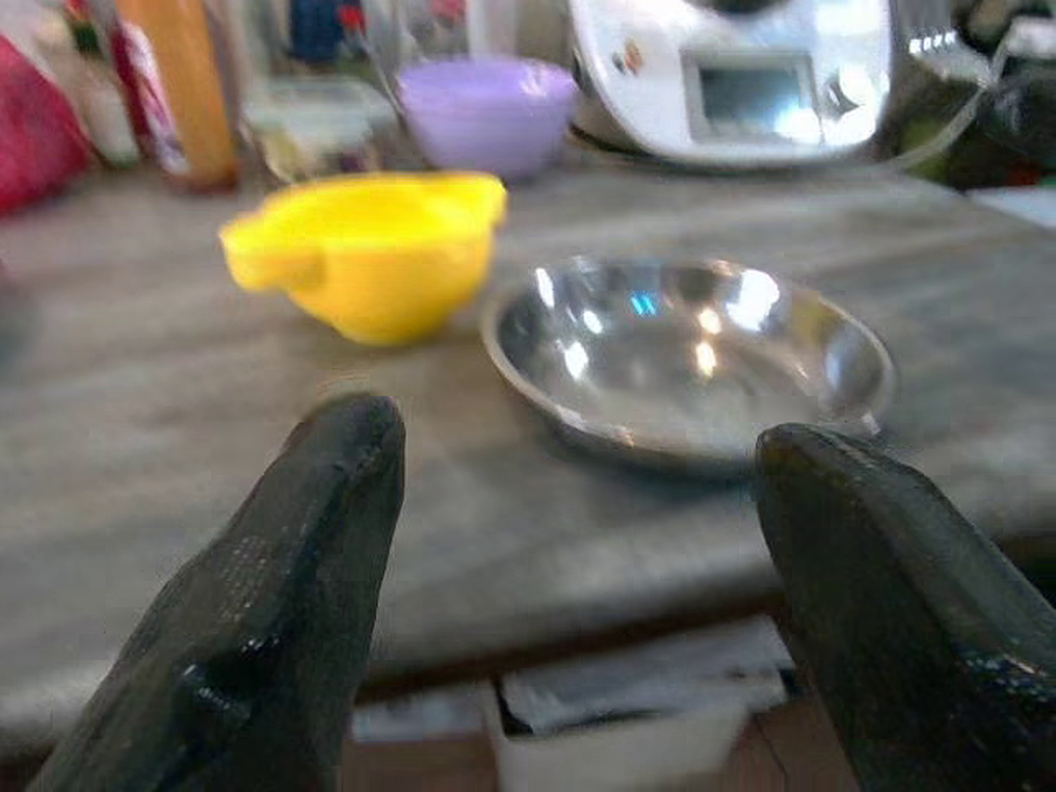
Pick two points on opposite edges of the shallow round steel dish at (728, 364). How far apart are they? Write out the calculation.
Physical size ≈ 15.0 cm
Edges: (493, 359), (894, 369)
Apparent size = √((894 - 493)² + (369 - 359)²) = 401 px
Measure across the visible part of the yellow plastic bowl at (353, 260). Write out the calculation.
Physical size ≈ 11.2 cm
Edges: (229, 263), (489, 257)
Apparent size = √((489 - 229)² + (263 - 257)²) = 260 px
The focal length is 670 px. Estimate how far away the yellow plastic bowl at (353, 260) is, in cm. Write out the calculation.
Distance from the camera = focal length × physical size / apparent size = 670 × 11.2 / 260 = 28.9 cm
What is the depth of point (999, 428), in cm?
27.3
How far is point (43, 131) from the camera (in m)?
0.473
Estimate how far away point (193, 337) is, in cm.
32.5
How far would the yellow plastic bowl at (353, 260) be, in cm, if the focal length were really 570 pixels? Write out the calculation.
Distance from the camera = focal length × physical size / apparent size = 570 × 11.2 / 260 = 24.6 cm
